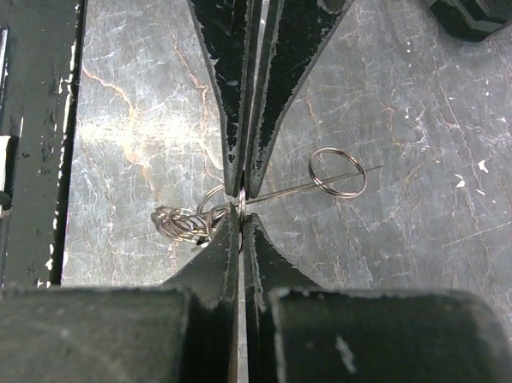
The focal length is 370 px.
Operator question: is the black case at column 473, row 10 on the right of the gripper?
yes
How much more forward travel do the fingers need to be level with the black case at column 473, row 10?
7.6 inches
